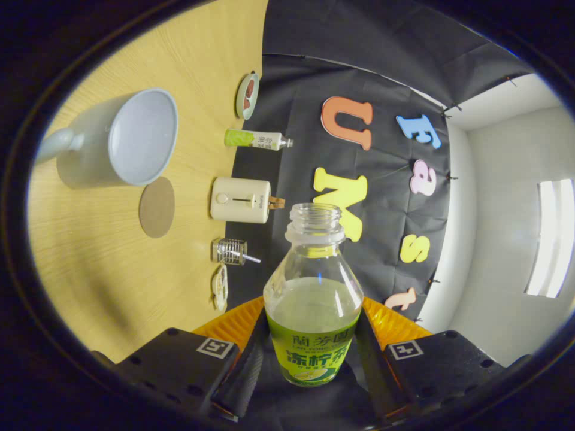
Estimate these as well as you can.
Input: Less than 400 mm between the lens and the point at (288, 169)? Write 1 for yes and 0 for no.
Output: 0
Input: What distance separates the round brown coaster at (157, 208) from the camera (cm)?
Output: About 28.6 cm.
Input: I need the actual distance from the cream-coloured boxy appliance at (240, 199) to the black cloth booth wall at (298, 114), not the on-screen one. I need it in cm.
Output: About 56.3 cm.
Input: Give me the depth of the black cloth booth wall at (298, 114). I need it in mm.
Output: About 754 mm.
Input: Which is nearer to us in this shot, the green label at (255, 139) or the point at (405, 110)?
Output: The green label at (255, 139).
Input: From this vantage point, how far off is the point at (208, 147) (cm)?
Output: About 45.7 cm.
